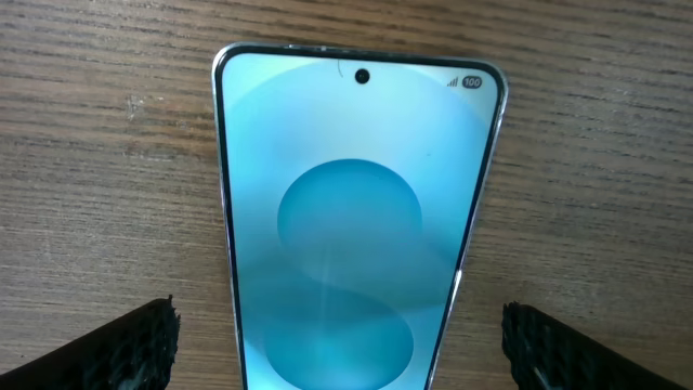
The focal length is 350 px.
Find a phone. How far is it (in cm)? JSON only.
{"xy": [357, 129], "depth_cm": 9.0}
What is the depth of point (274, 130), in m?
0.09
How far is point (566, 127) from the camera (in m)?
0.10
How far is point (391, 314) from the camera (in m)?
0.12
